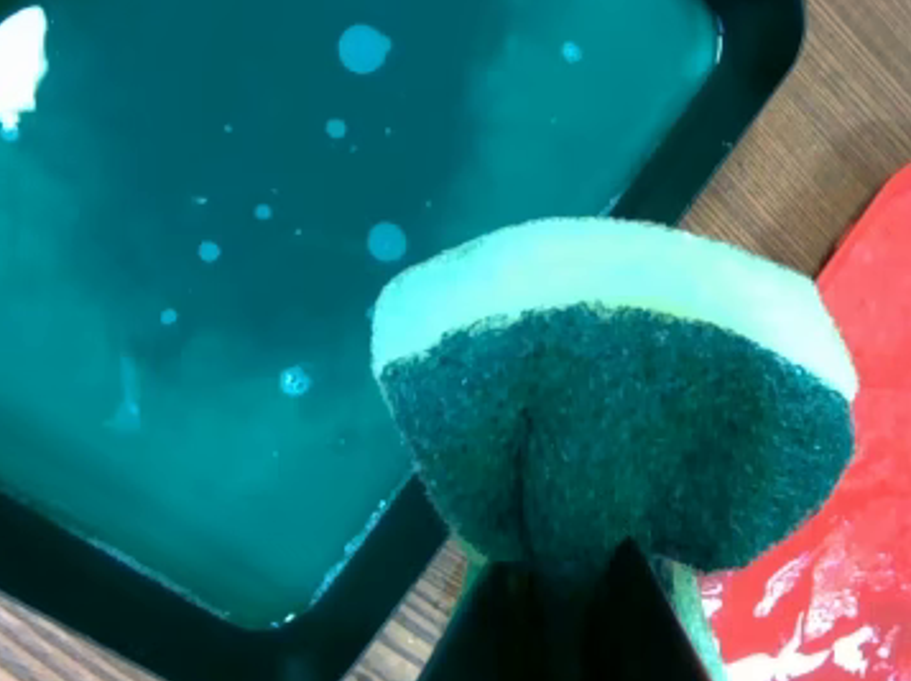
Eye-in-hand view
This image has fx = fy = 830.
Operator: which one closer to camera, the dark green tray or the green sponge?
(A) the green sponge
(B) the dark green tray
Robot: A
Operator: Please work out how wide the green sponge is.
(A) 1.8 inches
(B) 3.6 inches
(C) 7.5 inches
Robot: A
